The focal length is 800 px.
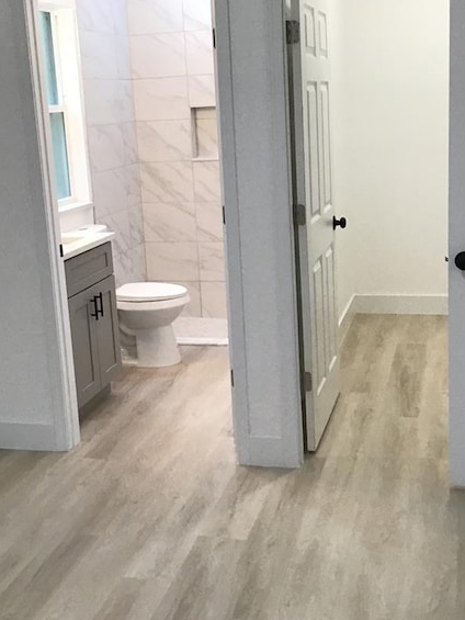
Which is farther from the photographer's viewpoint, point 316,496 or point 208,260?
point 208,260

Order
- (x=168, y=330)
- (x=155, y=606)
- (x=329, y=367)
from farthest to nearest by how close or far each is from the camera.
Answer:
1. (x=168, y=330)
2. (x=329, y=367)
3. (x=155, y=606)

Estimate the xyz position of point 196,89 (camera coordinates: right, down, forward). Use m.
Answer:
(-0.25, -1.53, 5.43)

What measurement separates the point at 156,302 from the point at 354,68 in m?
2.19

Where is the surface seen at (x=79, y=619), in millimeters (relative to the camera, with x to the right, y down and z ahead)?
(-475, 956, 2516)

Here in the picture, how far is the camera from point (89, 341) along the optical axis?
4.04 metres

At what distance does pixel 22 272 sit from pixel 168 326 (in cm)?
141

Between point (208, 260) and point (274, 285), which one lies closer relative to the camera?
point (274, 285)

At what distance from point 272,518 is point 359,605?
23.1 inches

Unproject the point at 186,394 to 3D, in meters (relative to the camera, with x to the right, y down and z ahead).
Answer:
(-0.25, 0.46, 4.37)

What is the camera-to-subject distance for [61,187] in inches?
189

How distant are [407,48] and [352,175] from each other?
0.92m

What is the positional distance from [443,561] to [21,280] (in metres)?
2.10

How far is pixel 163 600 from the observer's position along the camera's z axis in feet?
8.50

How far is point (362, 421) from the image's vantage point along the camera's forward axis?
3880 millimetres

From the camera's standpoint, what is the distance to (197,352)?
200 inches

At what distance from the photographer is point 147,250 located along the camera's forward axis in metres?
5.78

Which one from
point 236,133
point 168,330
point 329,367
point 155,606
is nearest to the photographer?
point 155,606

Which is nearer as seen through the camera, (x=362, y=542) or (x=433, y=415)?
(x=362, y=542)

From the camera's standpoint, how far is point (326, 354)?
3.80 m

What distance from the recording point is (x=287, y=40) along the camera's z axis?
10.1ft

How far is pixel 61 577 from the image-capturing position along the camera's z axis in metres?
2.74

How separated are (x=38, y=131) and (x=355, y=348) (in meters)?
2.49
